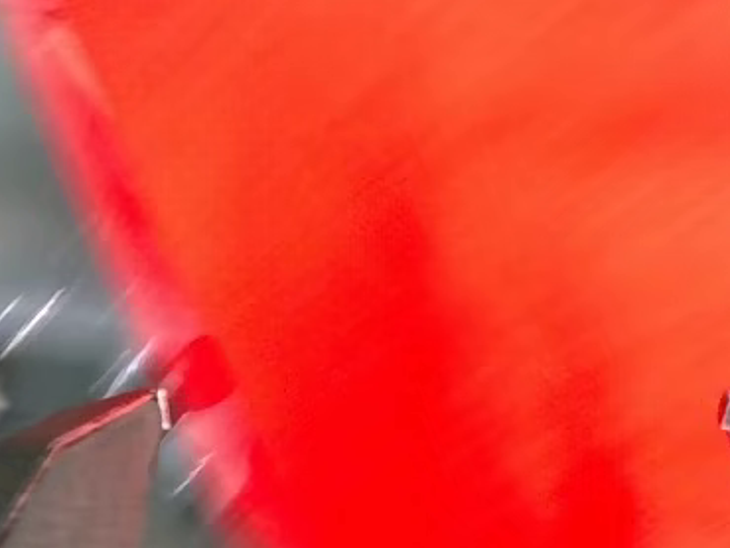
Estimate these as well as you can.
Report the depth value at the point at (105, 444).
0.085 m

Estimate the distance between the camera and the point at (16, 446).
0.076 m

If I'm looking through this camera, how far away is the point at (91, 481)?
0.080 m

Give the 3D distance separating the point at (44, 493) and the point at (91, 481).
0.011 m

